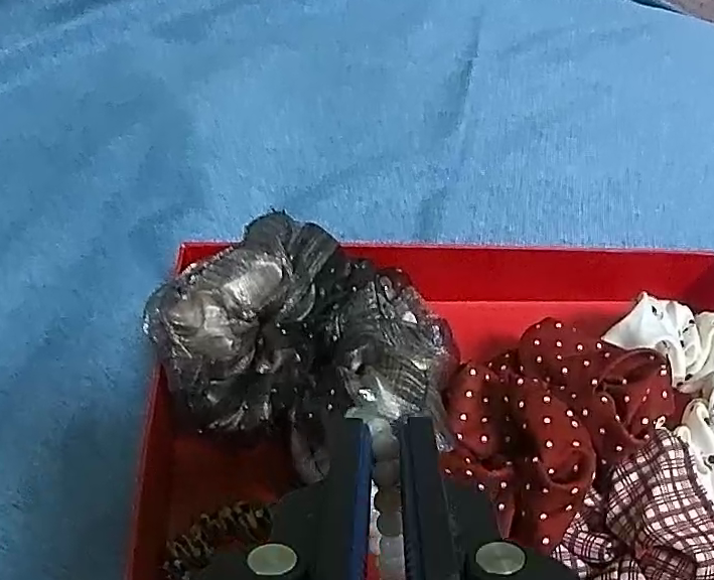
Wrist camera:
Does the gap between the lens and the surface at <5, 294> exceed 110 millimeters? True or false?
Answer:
true
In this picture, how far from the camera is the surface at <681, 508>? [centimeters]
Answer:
15.4 centimeters
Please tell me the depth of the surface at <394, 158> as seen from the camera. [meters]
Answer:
0.321 meters
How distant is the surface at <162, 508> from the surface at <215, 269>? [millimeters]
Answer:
82 millimeters
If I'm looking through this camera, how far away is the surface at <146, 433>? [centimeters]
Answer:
18.6 centimeters
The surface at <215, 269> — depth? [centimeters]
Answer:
19.8 centimeters
